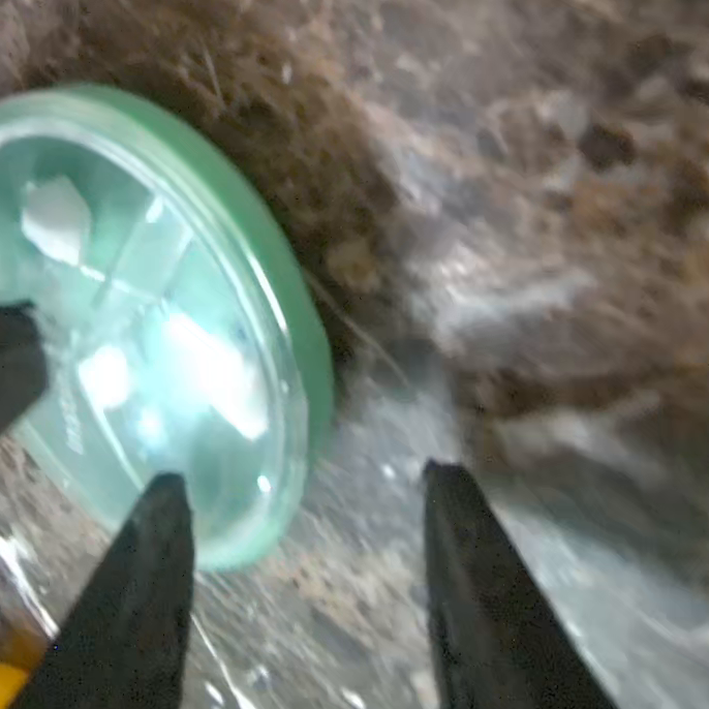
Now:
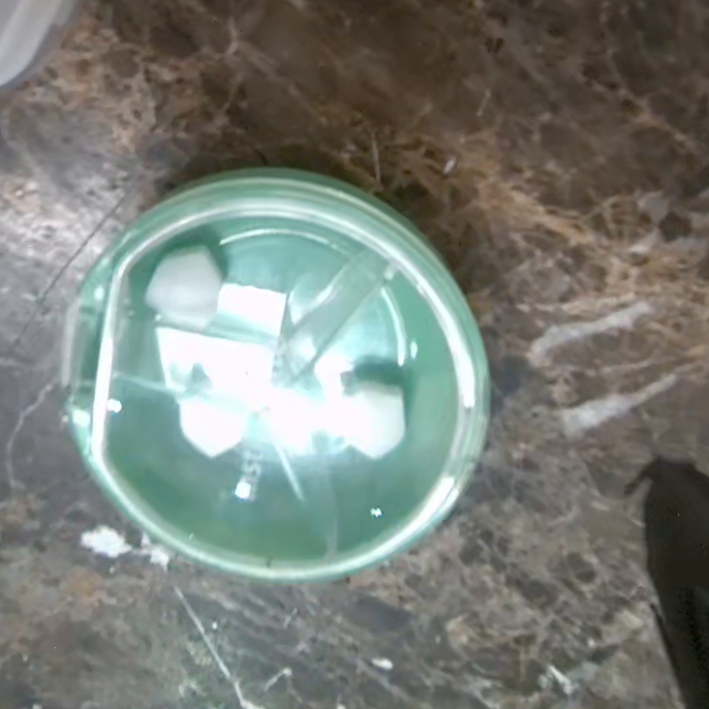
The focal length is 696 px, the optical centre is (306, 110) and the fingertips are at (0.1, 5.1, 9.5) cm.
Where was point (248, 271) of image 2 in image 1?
[105, 205]
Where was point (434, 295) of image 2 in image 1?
[204, 235]
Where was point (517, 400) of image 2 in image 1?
[433, 398]
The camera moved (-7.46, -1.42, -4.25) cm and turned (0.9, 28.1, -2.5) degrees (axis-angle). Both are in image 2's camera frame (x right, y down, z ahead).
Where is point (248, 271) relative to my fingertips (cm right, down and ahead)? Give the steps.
Match in image 1: (105, 205)
Lens distortion: small
With the camera's turn undone = (105, 205) rotated by (-0.9, -28.1, 2.5) degrees = (-379, 230)
Parallax in x = -379 − 248 = -627 px
Pixels from centre = -379 − 306 = -685 px
Depth = (focal length × move right − pixels from centre × move ahead) / parallax = (696 × (-7.46) − (-685) × (-4.25)) / (-627) = (-5192.16 − 2911.25) / (-627) = -8103.41 / (-627) = 12.9 cm
Right of the camera ≈ -1.1 cm
Down from the camera ≈ 2.8 cm
From the fingertips = (right, down, depth) − fingertips = (-1.1, 2.8, 12.9) − (0.1, 5.1, 9.5) = (-1.2, -2.3, 3.4) cm
Between the fingers? no
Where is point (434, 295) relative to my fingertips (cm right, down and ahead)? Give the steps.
Match in image 1: (204, 235)
Lens distortion: small
With the camera's turn undone = (204, 235) rotated by (-0.9, -28.1, 2.5) degrees = (-217, 263)
Parallax in x = -217 − 434 = -651 px
Pixels from centre = -217 − 306 = -523 px
Depth = (focal length × move right − pixels from centre × move ahead) / parallax = (696 × (-7.46) − (-523) × (-4.25)) / (-651) = (-5192.16 − 2222.75) / (-651) = -7414.91 / (-651) = 11.4 cm
Right of the camera ≈ 2.1 cm
Down from the camera ≈ 2.8 cm
From the fingertips = (right, down, depth) − fingertips = (2.1, 2.8, 11.4) − (0.1, 5.1, 9.5) = (2.0, -2.3, 1.9) cm
Between the fingers? no
